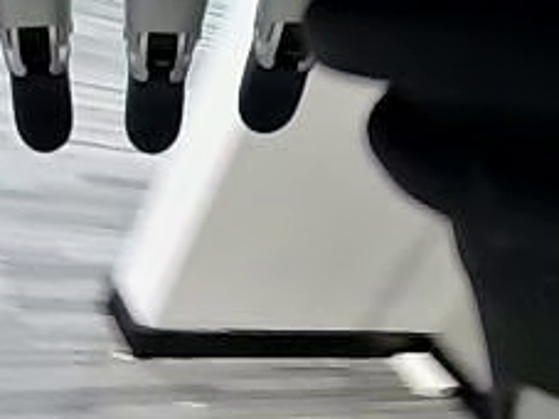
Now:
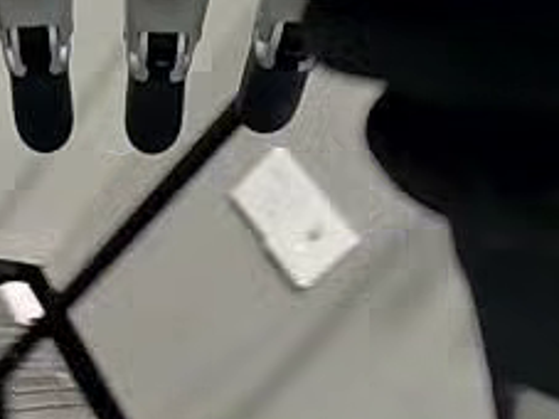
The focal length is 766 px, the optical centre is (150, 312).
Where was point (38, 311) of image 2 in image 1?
[434, 378]
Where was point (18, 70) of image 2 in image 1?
on the gripper
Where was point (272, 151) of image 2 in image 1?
out of view
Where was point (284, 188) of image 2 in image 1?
out of view
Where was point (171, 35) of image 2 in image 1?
on the gripper
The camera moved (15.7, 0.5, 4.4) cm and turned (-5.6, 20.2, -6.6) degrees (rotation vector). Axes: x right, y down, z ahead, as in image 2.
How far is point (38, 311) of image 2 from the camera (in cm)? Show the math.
Same point in image 1: (434, 378)
Lens distortion: small
Corrected for the turn = (434, 378) rotated by (5.6, -20.2, 6.6) degrees = (147, 316)
Parallax in x = 147 − 38 = 109 px
Pixels from centre = 147 − 150 = -3 px
Depth = (focal length × move right − pixels from centre × move ahead) ÷ parallax = (766 × 15.7 − (-3) × 4.4) ÷ 109 = (12026.2 − (-13.2)) ÷ 109 = 12039.4 ÷ 109 = 110.5 cm
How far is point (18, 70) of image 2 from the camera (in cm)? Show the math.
Same point in image 1: it moves with the camera, so can't triangulate
Depth by eye ≈ 16.8 cm
